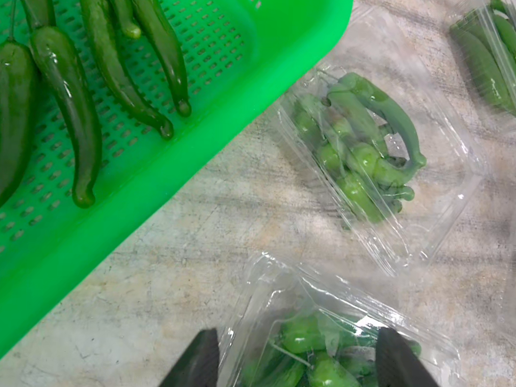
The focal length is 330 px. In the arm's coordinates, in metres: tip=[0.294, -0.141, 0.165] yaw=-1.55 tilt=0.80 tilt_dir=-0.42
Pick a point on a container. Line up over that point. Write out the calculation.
Container: pixel (402, 233)
Where the gripper would land: (213, 290)
Error right in the image ~ 0.171 m
Error up in the image ~ 0.039 m
Image right, in the arm's axes = (cos(yaw), sin(yaw)) = (cos(-1.55), sin(-1.55)) = (0.021, -1.000)
Image up, in the arm's axes = (-sin(yaw), cos(yaw)) = (1.000, 0.021)
Move = error right * image right + error up * image up = 0.171 * (0.021, -1.000) + 0.039 * (1.000, 0.021) = (0.043, -0.170) m
Goal = tip + move = (0.294, -0.141) + (0.043, -0.170) = (0.337, -0.311) m
Length of the move = sqrt(0.043**2 + (-0.170)**2) = 0.175 m
Lined up to begin with (within 0.02 m)? 0.175 >= 0.02, so no
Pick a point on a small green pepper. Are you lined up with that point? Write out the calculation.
Small green pepper: pixel (58, 62)
Where the gripper would land: (213, 290)
Error right in the image ~ -0.102 m
Error up in the image ~ 0.128 m
Image right, in the arm's axes = (cos(yaw), sin(yaw)) = (cos(-1.55), sin(-1.55)) = (0.021, -1.000)
Image up, in the arm's axes = (-sin(yaw), cos(yaw)) = (1.000, 0.021)
Move = error right * image right + error up * image up = -0.102 * (0.021, -1.000) + 0.128 * (1.000, 0.021) = (0.126, 0.105) m
Goal = tip + move = (0.294, -0.141) + (0.126, 0.105) = (0.420, -0.036) m
Length of the move = sqrt(0.126**2 + 0.105**2) = 0.164 m
Lined up (within 0.02 m)? 0.164 >= 0.02, so no
